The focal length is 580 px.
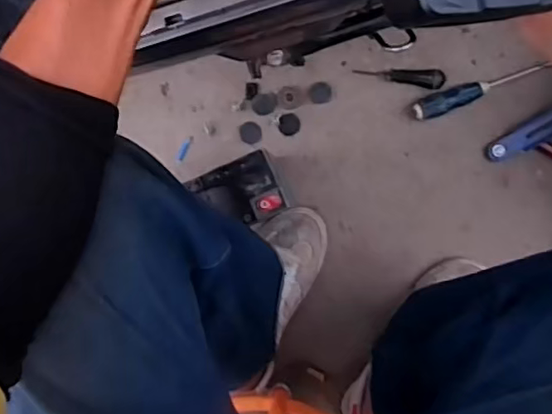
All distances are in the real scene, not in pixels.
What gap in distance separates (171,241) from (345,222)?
401 millimetres

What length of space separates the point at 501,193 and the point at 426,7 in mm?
606

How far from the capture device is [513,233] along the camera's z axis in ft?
2.453

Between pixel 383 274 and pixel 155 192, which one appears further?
pixel 383 274

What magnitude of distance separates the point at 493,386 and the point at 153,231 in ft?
0.865

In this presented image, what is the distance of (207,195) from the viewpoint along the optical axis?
2.110 ft

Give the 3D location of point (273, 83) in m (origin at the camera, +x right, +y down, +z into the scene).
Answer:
(-0.004, -0.172, 0.798)

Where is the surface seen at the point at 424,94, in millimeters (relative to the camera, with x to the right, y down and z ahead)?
(196, -148, 760)

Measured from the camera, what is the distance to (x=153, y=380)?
16.19 inches

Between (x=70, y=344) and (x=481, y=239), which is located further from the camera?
(x=481, y=239)

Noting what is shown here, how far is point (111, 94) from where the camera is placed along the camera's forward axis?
0.330m

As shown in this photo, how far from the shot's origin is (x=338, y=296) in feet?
2.630

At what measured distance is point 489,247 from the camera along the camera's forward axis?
29.60 inches

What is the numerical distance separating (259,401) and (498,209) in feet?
1.299

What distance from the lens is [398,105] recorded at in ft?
2.531

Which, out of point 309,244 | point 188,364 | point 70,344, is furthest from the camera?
point 309,244

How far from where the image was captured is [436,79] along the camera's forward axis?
750 millimetres

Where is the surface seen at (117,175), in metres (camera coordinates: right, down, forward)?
(-0.103, -0.021, 0.374)

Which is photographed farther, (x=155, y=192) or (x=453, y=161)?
(x=453, y=161)

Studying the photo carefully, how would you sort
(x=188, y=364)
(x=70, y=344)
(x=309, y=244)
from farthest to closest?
(x=309, y=244) > (x=188, y=364) > (x=70, y=344)

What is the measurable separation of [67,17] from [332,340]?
1.984 feet

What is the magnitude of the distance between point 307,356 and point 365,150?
0.295m

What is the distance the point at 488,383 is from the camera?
41.3 cm
